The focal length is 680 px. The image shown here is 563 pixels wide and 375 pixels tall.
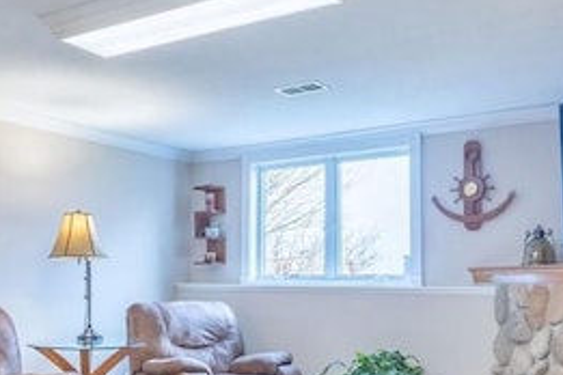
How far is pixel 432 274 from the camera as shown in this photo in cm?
469

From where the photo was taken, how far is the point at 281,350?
16.7 feet

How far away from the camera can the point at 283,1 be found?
2.67 metres

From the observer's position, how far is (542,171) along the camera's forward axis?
4.42m

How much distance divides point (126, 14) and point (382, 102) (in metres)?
2.01

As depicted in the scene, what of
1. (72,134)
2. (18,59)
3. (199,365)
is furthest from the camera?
(72,134)

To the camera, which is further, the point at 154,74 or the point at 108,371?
the point at 108,371

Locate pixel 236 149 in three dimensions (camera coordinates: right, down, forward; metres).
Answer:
(-0.38, -0.29, 5.61)

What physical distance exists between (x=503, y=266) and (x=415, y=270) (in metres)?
0.66

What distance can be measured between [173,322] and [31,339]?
3.11ft

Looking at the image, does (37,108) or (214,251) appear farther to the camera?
(214,251)

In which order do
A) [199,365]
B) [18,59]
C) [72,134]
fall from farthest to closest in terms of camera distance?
[72,134] > [199,365] > [18,59]

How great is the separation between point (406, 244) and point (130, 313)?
1.98 meters

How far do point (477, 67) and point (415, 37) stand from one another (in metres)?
0.62

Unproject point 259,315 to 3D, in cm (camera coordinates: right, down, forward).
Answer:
(-18, 101, 523)

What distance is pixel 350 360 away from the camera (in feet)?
15.8

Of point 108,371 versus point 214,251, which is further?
point 214,251

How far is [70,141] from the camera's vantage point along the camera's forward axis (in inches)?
188

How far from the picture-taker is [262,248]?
5512 millimetres

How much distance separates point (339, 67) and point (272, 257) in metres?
2.16

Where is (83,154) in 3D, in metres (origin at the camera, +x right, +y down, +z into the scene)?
(-1.44, -0.23, 4.88)

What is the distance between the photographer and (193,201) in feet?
19.1

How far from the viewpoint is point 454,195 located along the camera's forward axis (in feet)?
15.4
